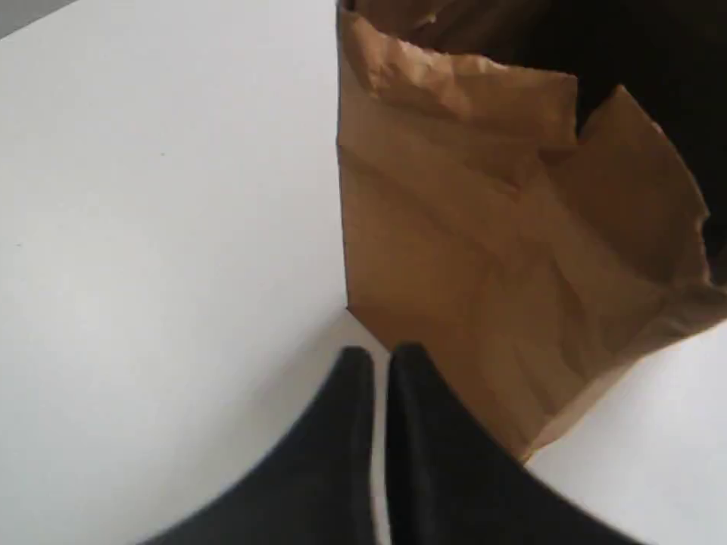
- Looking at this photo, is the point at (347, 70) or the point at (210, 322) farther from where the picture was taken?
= point at (210, 322)
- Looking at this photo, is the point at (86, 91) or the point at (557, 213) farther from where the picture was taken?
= point at (86, 91)
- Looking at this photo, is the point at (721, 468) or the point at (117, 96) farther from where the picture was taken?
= point at (117, 96)
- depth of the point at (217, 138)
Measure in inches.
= 19.7
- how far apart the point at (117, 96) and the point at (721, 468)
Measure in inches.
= 18.8
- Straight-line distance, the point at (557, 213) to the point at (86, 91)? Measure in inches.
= 16.7
